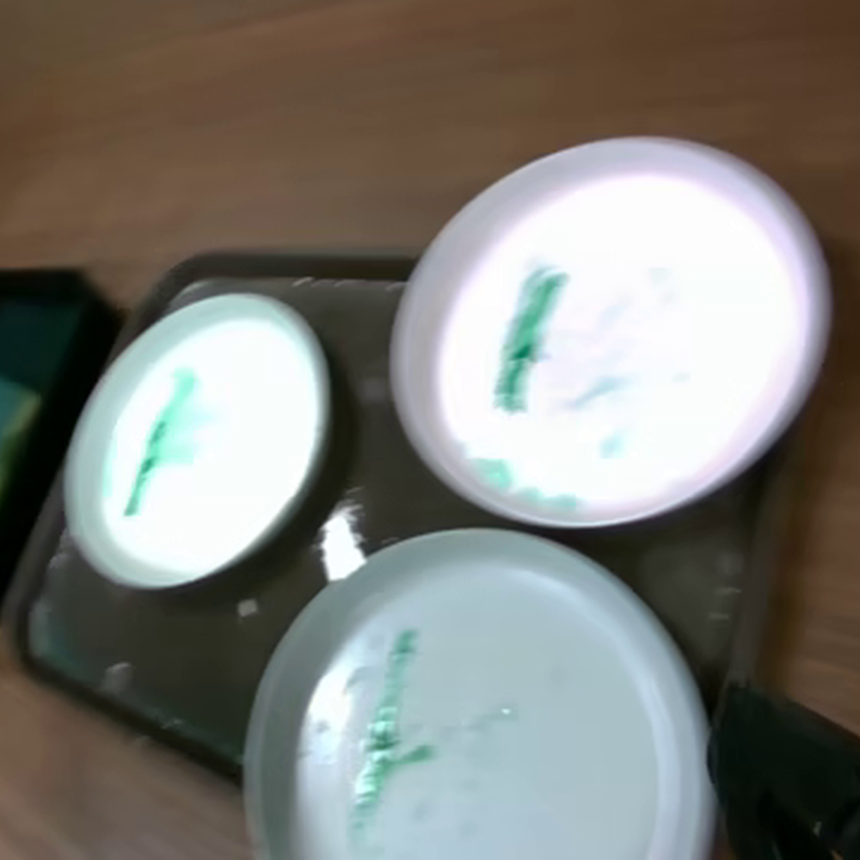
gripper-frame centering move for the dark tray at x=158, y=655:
10.2 cm to the left and 22.3 cm down
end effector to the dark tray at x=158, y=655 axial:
26.6 cm
